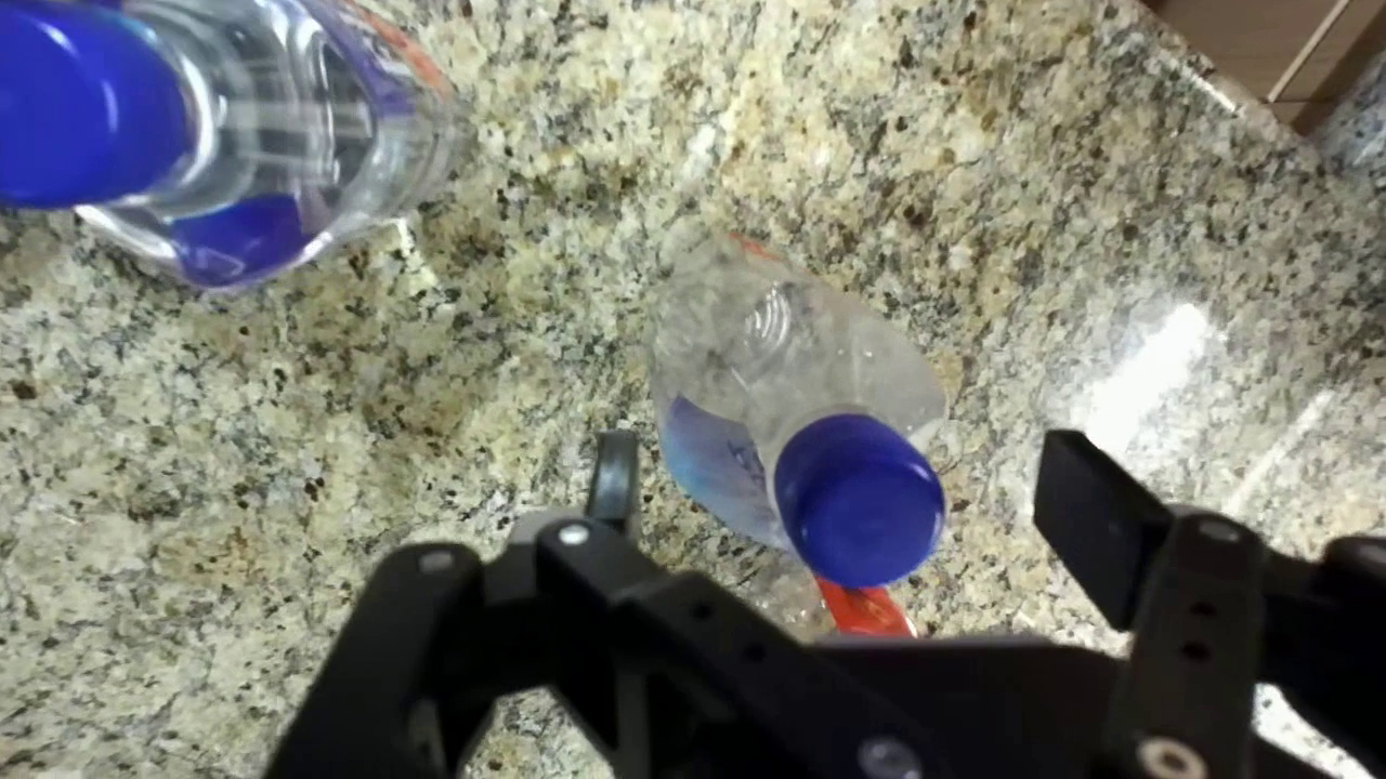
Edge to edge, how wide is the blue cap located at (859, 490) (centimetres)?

It measures about 2.9 centimeters.

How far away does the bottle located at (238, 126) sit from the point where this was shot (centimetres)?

Around 14.0 centimeters.

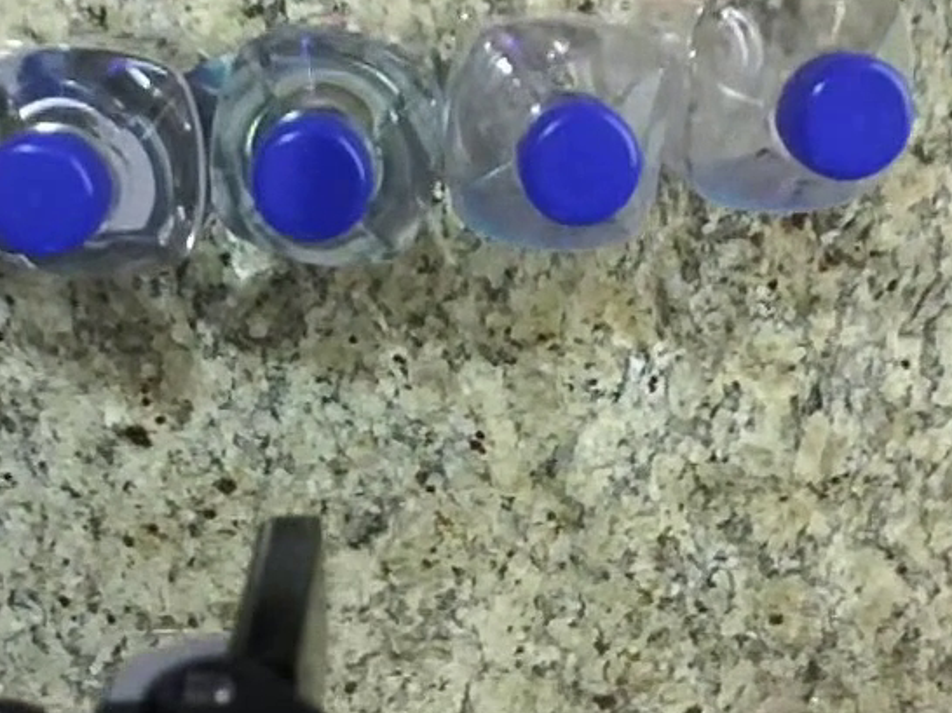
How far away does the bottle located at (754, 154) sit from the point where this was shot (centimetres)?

Around 34.7 centimeters.

